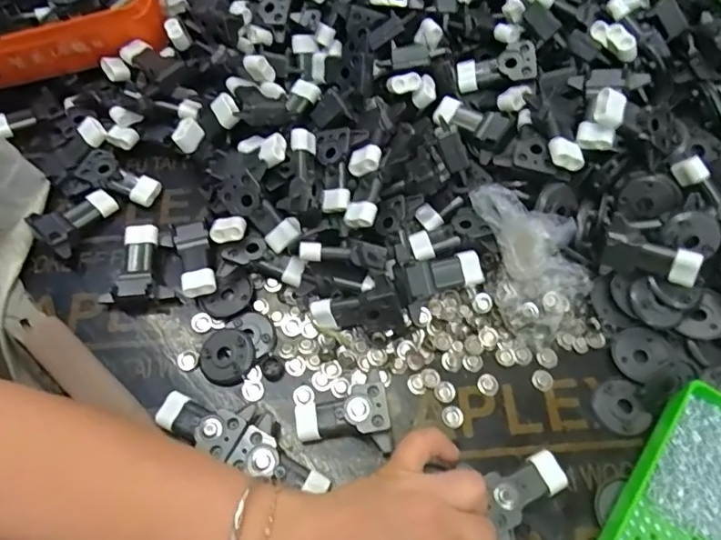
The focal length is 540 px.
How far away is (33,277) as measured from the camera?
1.486 ft

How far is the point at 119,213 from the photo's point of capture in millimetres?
477

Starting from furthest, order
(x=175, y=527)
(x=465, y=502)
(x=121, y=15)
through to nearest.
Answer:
(x=121, y=15), (x=465, y=502), (x=175, y=527)

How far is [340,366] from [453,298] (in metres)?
0.104

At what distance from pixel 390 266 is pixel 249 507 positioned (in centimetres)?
20.7

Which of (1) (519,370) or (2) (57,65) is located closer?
(1) (519,370)

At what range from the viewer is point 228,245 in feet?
1.415

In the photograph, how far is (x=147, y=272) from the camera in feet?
1.419

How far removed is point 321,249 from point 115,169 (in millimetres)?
209

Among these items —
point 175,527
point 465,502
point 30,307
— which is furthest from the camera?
point 30,307

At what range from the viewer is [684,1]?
473mm

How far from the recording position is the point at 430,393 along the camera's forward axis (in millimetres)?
397

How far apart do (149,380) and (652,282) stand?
15.07 inches

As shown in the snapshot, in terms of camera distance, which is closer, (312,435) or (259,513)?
(259,513)

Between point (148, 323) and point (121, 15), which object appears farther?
point (121, 15)

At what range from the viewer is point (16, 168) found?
0.455 meters

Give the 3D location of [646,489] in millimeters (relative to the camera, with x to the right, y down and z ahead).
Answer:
(183, 140, 346)

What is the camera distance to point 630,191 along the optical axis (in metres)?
0.423

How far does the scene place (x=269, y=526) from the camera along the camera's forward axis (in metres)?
0.278

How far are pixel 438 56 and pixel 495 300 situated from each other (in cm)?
21.1

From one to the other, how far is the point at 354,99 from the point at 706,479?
37.5 cm

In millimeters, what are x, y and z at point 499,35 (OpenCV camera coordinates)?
(119, -202, 467)

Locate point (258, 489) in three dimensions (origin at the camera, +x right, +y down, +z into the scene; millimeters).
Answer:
(-55, 118, 291)
